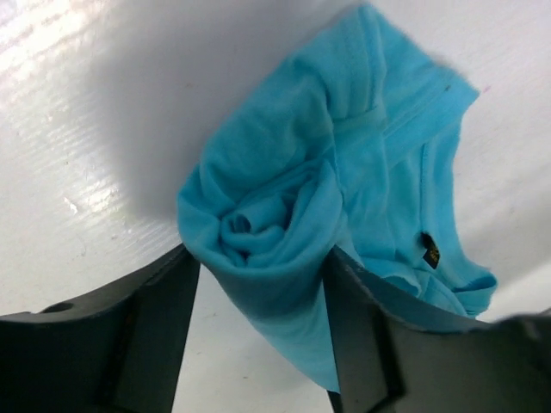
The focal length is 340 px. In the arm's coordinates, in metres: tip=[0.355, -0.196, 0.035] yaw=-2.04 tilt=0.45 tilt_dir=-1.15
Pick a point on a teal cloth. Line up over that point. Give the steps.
Teal cloth: at (336, 155)
Spot straight below the gripper: (260, 248)
Gap right in the image ≈ 0.034 m
Gap up in the image ≈ 0.039 m
Image right, in the arm's axes = (cos(yaw), sin(yaw)) = (cos(-2.04), sin(-2.04)) = (-0.452, -0.892)
Image up, in the arm's axes = (-sin(yaw), cos(yaw)) = (0.892, -0.452)
Move = gap right × image right + gap up × image up = 0.034 × (-0.452, -0.892) + 0.039 × (0.892, -0.452) = (0.019, -0.048) m
New position = tip + move = (0.355, -0.196) + (0.019, -0.048) = (0.374, -0.244) m
Distance to move = √(0.019² + (-0.048)²) = 0.052 m
Already lined up (within 0.02 m)? 0.052 ≥ 0.02, so no
